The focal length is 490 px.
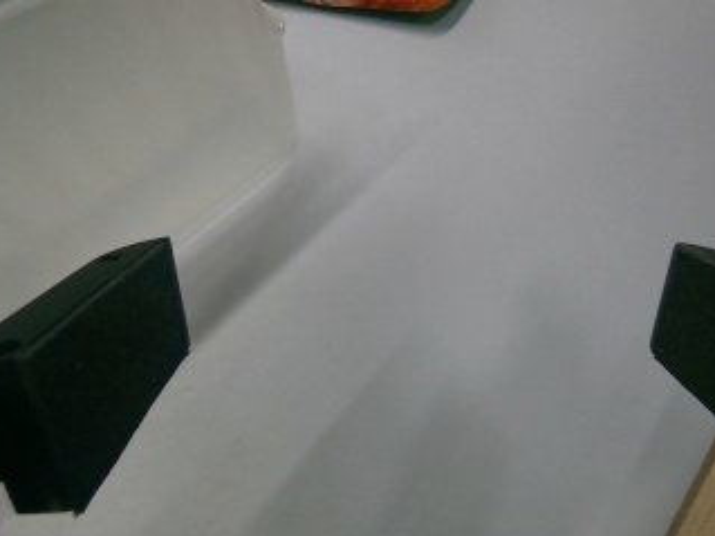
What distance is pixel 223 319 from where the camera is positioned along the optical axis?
167 millimetres

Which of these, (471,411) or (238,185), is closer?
(471,411)

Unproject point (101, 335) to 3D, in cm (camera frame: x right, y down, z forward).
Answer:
(-3.6, 1.0, 7.1)

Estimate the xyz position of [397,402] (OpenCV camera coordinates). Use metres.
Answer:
(0.012, 0.039, 0.141)

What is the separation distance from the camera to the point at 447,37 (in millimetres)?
245

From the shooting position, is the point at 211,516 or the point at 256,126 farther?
the point at 256,126

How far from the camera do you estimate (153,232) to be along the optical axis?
174 mm

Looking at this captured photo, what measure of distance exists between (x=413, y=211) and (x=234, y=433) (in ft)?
0.319

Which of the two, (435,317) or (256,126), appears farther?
(256,126)

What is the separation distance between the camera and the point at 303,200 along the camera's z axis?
0.633 feet

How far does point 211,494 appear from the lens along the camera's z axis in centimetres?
13.5

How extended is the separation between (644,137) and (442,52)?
10.4 centimetres

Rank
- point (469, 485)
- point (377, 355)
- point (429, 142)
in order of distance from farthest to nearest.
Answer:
point (429, 142) > point (377, 355) > point (469, 485)

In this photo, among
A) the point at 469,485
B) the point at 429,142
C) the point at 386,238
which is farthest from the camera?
the point at 429,142

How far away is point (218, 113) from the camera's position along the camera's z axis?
164 millimetres

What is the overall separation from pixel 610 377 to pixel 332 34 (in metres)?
0.217

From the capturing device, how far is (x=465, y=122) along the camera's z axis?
20.6cm

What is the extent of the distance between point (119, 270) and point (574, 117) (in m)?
0.187

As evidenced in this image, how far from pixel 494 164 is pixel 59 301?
0.524ft

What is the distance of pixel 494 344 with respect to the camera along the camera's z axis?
0.482ft

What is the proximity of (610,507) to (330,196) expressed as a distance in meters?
0.137

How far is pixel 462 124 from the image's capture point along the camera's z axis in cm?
20.6

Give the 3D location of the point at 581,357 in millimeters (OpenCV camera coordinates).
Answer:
(66, 27, 140)
